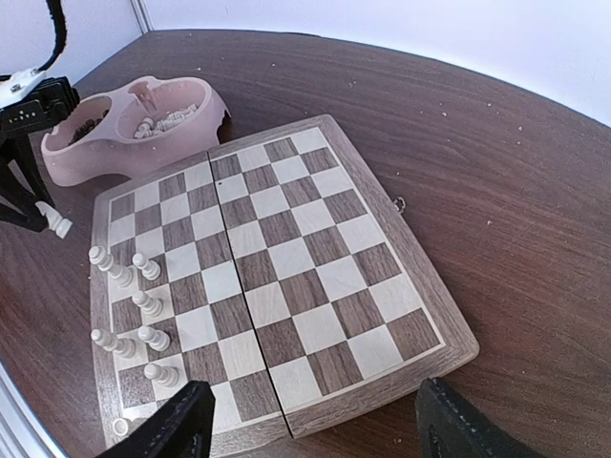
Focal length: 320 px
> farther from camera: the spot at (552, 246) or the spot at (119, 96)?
The spot at (119, 96)
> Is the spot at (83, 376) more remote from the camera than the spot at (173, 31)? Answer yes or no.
No
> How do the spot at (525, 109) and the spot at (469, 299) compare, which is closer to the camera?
The spot at (469, 299)
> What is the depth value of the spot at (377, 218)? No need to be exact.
Around 270 mm
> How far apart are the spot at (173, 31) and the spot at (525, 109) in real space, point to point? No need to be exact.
Around 784 mm
